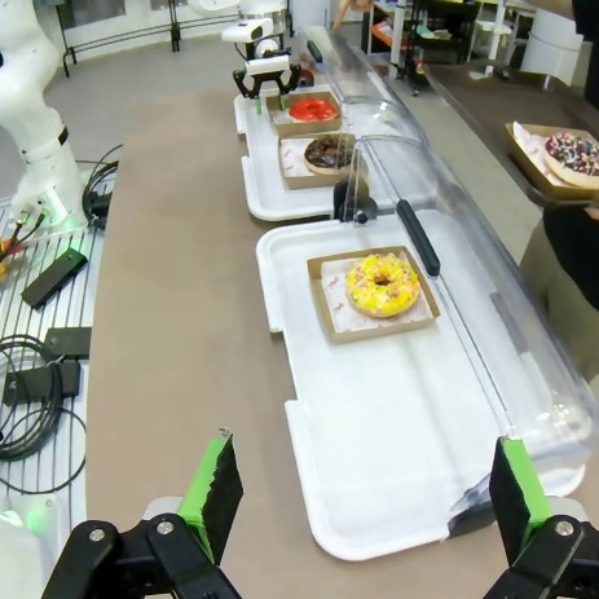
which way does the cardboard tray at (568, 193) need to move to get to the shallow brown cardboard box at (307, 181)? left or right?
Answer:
left
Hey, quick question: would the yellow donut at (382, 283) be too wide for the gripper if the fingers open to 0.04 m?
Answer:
yes
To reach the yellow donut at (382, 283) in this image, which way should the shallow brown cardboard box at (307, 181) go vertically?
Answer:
down
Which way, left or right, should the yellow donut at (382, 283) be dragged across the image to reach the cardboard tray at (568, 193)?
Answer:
right
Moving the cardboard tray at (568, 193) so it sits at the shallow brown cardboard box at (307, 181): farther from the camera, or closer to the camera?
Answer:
farther
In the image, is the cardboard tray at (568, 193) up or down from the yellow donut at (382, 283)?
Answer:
up
